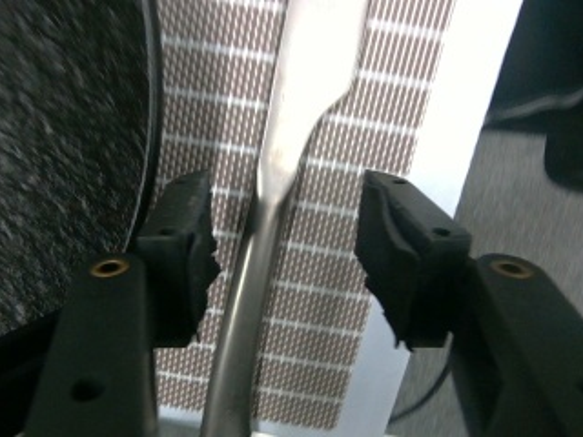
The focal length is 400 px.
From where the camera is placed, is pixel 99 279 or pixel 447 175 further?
pixel 447 175

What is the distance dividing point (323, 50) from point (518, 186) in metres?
0.863

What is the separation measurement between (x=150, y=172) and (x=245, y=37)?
0.045 m

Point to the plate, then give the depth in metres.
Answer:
(0,137), 0.101 metres

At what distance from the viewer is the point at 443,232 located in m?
0.078

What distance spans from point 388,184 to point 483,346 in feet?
0.133

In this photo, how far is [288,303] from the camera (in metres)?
0.129

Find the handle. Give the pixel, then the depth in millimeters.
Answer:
[250, 274], 122 millimeters

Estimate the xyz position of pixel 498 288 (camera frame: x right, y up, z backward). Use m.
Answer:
(0.035, -0.012, -0.070)

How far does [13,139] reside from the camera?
10.1 centimetres

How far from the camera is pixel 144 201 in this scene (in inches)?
3.78

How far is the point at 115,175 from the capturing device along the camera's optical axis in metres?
0.098

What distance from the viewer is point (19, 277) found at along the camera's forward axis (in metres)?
0.108

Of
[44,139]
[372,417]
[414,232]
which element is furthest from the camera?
[372,417]

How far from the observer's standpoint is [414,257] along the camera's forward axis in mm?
77

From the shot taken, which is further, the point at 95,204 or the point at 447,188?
the point at 447,188

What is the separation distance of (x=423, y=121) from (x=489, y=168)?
80.5 centimetres

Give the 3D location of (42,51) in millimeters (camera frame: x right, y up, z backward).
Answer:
(-63, 42, -95)

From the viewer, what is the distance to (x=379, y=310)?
131mm
